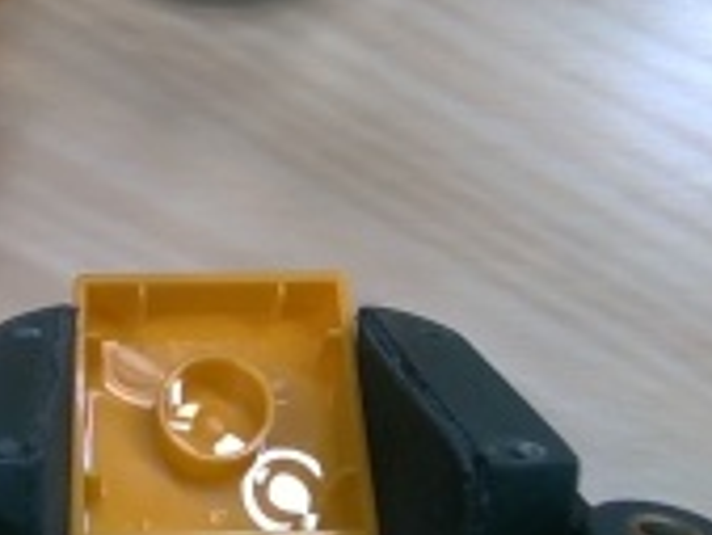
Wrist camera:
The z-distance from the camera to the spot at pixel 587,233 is 5.4 inches.
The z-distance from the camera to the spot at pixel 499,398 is 3.2 inches.
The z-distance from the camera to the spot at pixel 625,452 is 4.8 inches.
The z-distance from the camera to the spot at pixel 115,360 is 3.6 inches.
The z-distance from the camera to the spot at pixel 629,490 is 4.7 inches.
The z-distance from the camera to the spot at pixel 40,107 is 5.1 inches.
